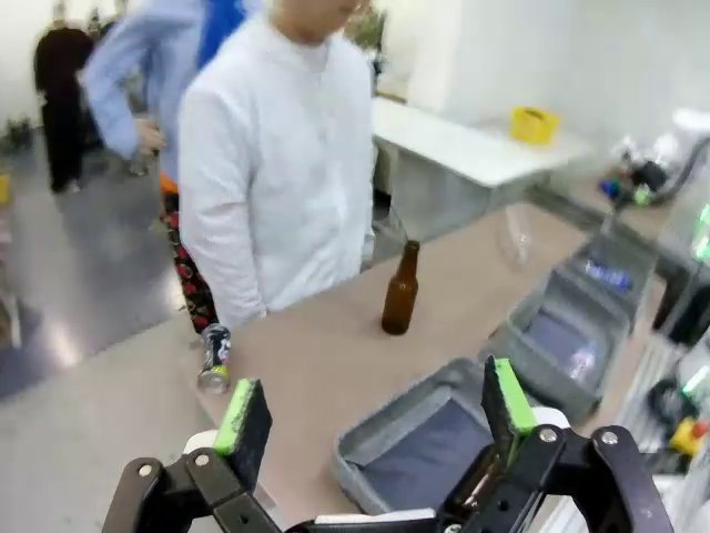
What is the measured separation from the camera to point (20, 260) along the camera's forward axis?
6.621ft

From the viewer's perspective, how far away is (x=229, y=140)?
2.043 feet

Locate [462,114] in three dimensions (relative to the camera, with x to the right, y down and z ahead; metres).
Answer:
(0.711, -1.051, 2.484)

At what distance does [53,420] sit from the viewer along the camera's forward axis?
51.90 inches

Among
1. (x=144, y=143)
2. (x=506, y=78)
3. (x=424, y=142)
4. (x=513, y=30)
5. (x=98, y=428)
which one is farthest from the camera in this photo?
(x=506, y=78)

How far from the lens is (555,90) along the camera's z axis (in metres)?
3.10

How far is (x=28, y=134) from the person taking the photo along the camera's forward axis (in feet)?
11.09

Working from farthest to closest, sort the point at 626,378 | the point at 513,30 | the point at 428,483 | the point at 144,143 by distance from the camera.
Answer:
the point at 513,30 → the point at 144,143 → the point at 626,378 → the point at 428,483

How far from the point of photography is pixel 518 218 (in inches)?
47.03

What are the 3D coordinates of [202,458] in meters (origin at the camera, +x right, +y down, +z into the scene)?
(-0.042, 0.051, 0.098)

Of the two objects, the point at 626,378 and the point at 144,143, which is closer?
the point at 626,378

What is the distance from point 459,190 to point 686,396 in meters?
1.84

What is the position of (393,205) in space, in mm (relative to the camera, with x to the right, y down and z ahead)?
(258, -453, 2705)

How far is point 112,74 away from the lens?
0.83 m

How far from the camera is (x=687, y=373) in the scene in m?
0.80

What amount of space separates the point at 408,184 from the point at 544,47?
5.636ft

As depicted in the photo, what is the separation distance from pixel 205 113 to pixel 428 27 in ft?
6.84

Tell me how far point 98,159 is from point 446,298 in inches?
149.30

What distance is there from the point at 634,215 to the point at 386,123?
1.42 metres

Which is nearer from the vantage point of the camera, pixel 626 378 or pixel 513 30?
pixel 626 378

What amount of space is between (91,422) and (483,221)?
5.549ft

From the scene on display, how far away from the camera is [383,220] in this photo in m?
2.83

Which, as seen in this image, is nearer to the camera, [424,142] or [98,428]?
[98,428]
